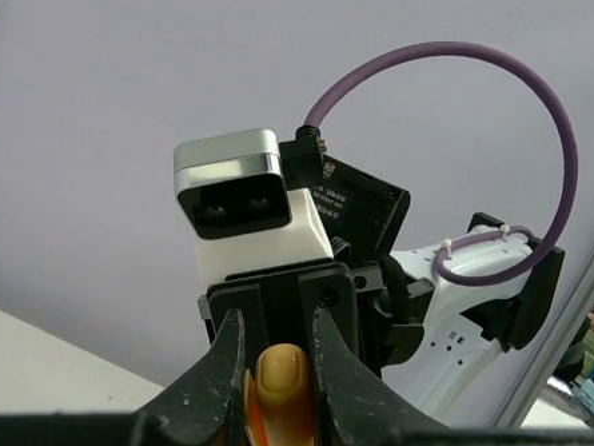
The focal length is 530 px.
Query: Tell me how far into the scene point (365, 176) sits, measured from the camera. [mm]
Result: 281
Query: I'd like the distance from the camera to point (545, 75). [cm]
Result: 75.5
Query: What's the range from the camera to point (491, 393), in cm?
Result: 80.9
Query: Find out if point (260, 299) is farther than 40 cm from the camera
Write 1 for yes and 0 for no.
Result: 0
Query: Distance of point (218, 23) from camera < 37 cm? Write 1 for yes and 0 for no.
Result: 0
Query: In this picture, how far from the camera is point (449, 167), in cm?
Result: 78.0
